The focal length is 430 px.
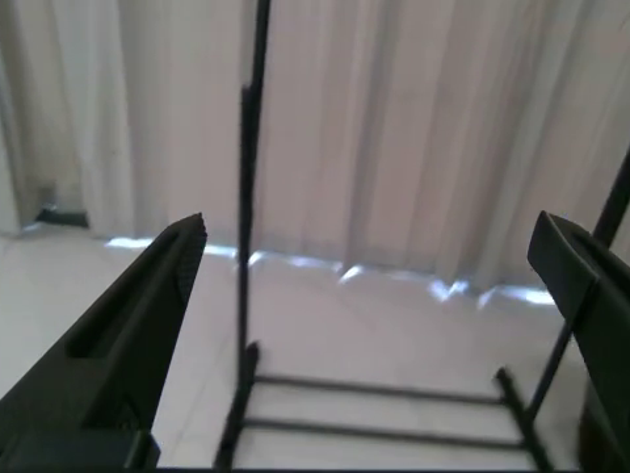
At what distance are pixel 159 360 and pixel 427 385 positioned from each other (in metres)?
1.116

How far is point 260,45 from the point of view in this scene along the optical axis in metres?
0.683

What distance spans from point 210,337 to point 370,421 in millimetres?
514

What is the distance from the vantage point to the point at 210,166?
1566 mm

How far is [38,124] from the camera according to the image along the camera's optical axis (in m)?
1.604

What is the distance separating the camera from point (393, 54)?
1362 millimetres

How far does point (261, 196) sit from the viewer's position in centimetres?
161.7

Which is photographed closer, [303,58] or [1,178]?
[303,58]

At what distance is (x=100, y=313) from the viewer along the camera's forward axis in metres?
0.151

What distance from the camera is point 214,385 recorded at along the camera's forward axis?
1079 mm

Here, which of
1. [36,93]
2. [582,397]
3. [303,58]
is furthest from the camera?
[36,93]

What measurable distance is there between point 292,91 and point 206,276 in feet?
2.306

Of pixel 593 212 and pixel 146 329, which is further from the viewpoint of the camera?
pixel 593 212

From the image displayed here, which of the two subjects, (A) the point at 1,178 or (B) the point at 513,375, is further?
(A) the point at 1,178

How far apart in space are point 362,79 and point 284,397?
0.998m

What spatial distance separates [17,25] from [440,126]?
1456 mm

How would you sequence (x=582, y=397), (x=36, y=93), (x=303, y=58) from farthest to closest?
(x=36, y=93) > (x=303, y=58) > (x=582, y=397)

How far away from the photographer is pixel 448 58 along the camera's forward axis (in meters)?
1.354

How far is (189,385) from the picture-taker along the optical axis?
3.512 feet

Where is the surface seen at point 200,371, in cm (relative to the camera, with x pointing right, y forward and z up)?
(-29.5, 111.6, -35.0)

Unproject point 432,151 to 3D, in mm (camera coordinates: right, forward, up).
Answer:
(417, 1489, 298)

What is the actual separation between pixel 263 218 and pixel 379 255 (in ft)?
1.578

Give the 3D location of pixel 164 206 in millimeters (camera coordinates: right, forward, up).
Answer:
(-583, 1692, 115)
